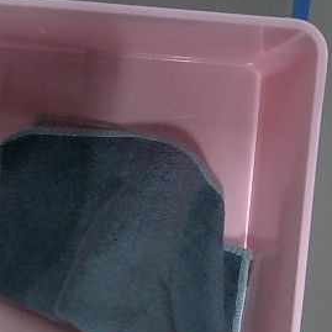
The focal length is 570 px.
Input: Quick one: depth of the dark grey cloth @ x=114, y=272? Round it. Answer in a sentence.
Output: In camera coordinates, the dark grey cloth @ x=114, y=272 has a depth of 30 cm.
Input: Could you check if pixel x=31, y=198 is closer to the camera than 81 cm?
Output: yes
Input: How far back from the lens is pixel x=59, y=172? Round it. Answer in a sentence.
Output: From where the picture was taken, pixel x=59, y=172 is about 35 cm away.
